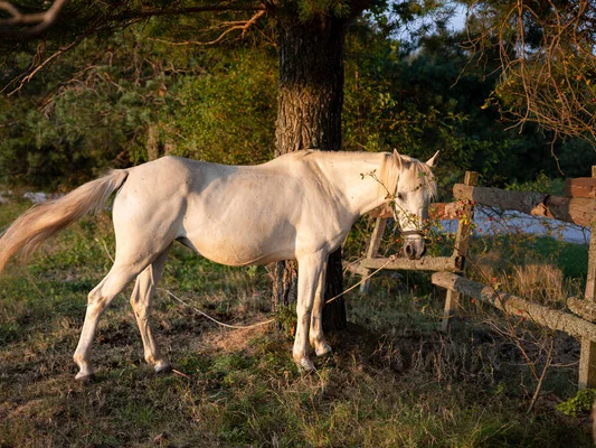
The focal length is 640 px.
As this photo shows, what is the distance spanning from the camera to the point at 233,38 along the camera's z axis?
7.92m

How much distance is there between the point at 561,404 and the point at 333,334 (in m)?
2.03

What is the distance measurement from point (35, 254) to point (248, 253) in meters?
6.73

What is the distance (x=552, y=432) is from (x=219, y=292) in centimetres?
464

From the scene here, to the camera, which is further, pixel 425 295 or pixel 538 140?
pixel 538 140

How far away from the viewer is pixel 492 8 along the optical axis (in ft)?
18.5

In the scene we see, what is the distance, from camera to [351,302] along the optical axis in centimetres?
787

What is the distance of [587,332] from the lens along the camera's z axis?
455 cm

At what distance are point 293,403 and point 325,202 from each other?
64.4 inches

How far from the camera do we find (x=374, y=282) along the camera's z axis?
29.5 ft

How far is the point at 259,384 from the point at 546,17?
406cm

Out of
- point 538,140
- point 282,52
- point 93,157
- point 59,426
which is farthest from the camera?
point 538,140

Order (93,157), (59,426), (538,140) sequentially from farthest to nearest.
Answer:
(538,140)
(93,157)
(59,426)

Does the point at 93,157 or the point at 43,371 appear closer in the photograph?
the point at 43,371

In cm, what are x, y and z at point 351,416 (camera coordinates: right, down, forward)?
(34, 122, 406)

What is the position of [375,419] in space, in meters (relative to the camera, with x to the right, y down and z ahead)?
(0.49, 1.24, 4.06)

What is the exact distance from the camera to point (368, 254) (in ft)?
27.6

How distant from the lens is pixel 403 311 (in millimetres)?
7602

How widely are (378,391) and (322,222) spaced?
1.37m

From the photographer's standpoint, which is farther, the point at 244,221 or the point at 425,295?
the point at 425,295

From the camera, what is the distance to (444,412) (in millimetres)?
3932

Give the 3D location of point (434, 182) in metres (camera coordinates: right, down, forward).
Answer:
(1.05, -0.32, 4.90)

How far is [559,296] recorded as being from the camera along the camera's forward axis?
776 centimetres
